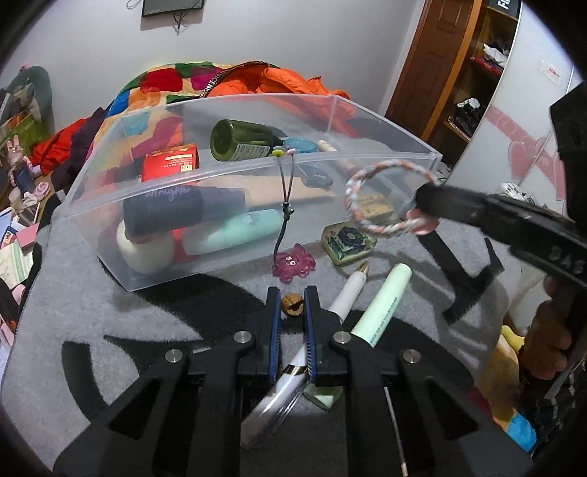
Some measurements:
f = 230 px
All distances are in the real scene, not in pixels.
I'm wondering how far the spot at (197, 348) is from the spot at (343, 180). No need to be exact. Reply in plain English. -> Straight-line distance, the spot at (343, 180) to the spot at (197, 348): 5 in.
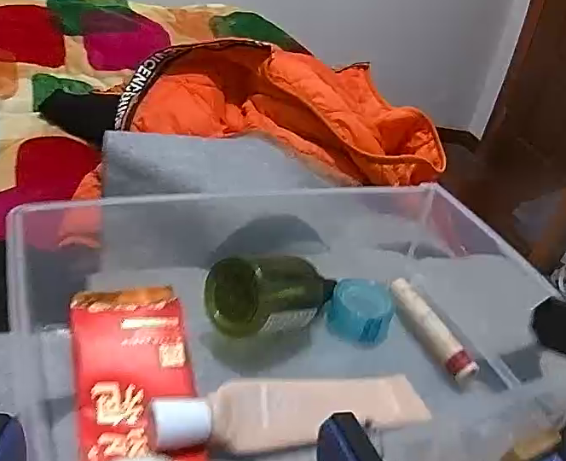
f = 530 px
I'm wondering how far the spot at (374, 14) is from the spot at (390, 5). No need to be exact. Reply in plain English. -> Straight-line distance, the spot at (390, 5) to the spot at (374, 14): 3 in.
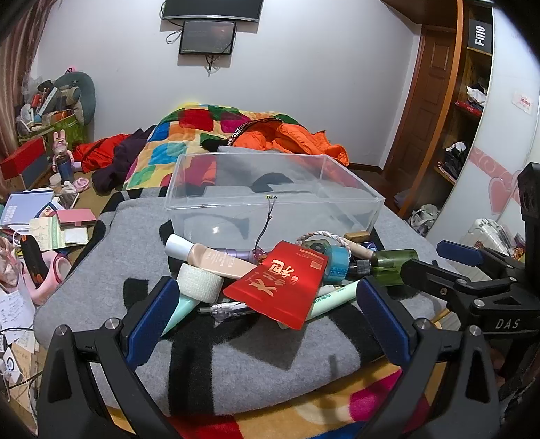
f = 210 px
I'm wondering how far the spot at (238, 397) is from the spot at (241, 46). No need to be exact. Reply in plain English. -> Straight-line distance, the spot at (241, 46) to the spot at (238, 397): 73 in.
